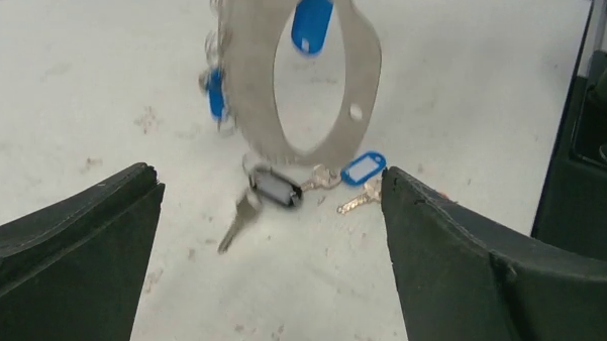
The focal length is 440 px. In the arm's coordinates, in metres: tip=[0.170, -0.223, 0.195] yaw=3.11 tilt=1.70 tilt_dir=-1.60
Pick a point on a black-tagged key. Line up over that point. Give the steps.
Black-tagged key: at (273, 188)
Going straight down, the gripper lands: below the picture
Offset right in the picture ≈ 0.000 m
Offset up in the picture ≈ 0.129 m
Picture right, in the arm's axes = (cos(yaw), sin(yaw)) = (cos(3.11), sin(3.11)) = (-1.000, 0.032)
Picture up, in the arm's axes = (-sin(yaw), cos(yaw)) = (-0.032, -1.000)
Move = offset right × picture right + offset up × picture up = 0.000 × (-1.000, 0.032) + 0.129 × (-0.032, -1.000) = (-0.004, -0.129) m
Goal = tip + move = (0.170, -0.223) + (-0.004, -0.129) = (0.166, -0.352) m
Distance to move = √((-0.004)² + (-0.129)²) = 0.129 m
Lined up before the move (within 0.02 m)? 0.129 ≥ 0.02, so no
